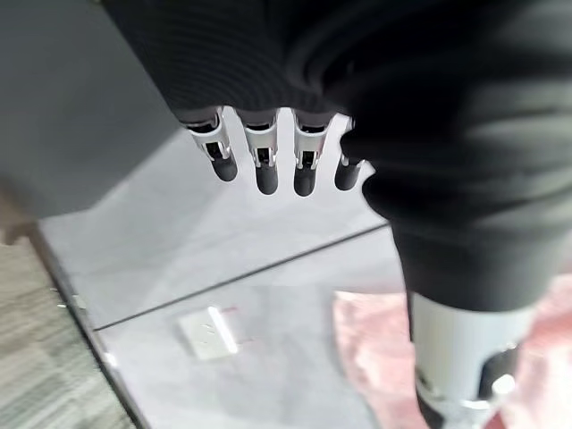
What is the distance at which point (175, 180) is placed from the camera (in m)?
0.41

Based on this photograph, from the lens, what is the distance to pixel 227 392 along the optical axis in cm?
52.2

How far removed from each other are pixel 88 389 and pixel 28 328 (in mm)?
189

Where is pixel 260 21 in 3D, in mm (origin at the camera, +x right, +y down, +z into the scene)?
(-6, -43, 57)

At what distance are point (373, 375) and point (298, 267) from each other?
160mm

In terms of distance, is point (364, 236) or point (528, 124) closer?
point (528, 124)

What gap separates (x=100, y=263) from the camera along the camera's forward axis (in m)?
0.55

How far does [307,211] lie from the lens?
0.35 meters

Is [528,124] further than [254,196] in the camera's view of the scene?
No

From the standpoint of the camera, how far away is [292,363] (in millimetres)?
440

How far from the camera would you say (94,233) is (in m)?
0.53

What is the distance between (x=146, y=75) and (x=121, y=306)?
0.49 m

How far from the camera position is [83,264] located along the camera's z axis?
0.57 meters

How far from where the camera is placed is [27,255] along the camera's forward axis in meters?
0.62

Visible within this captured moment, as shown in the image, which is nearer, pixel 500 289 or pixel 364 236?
pixel 500 289

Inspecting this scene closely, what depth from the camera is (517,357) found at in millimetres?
80

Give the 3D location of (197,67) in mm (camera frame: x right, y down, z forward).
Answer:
(-24, -42, 72)

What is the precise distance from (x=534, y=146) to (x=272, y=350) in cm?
45.3

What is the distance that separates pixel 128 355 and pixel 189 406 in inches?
6.97

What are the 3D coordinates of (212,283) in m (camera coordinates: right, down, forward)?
(-0.128, 0.085, 0.450)

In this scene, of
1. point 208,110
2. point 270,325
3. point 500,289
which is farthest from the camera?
point 270,325

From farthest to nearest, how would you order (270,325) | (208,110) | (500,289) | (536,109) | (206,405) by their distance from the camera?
(206,405)
(270,325)
(208,110)
(500,289)
(536,109)

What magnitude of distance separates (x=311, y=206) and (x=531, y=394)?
0.920ft
